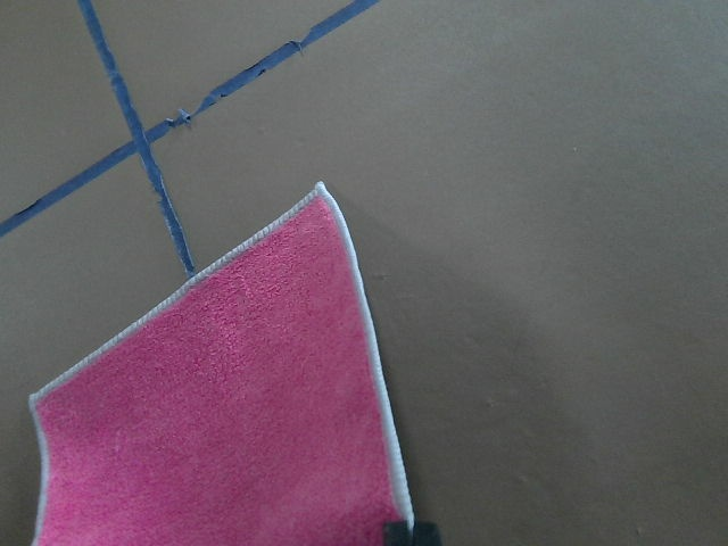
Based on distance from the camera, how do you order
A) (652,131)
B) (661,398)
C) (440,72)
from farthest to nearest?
(440,72)
(652,131)
(661,398)

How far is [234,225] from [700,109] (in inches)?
10.96

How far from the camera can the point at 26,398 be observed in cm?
35.6

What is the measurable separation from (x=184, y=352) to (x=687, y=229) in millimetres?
297

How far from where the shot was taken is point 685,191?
0.28 meters

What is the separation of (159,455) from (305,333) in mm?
117

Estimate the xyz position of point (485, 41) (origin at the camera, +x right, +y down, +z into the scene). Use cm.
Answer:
(7.3, -14.1, 32.2)

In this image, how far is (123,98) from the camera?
1.248ft

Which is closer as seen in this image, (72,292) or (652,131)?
(652,131)

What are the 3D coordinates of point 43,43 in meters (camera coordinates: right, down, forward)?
(-0.251, -0.178, 0.408)

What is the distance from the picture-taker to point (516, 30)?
1.044ft

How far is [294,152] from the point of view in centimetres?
33.9

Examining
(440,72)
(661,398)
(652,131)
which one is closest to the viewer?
(661,398)

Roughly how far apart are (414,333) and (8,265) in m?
0.30

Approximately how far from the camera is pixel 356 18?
13.59 inches

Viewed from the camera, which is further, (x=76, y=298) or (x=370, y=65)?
(x=76, y=298)

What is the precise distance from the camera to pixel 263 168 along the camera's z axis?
13.48 inches

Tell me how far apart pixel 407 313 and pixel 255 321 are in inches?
3.70

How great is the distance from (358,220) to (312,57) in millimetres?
118

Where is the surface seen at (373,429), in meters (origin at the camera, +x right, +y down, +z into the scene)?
(0.004, 0.085, 0.282)

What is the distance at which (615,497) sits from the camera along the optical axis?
0.27 m

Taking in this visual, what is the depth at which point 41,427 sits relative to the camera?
0.35m

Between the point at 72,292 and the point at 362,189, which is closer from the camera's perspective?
the point at 362,189
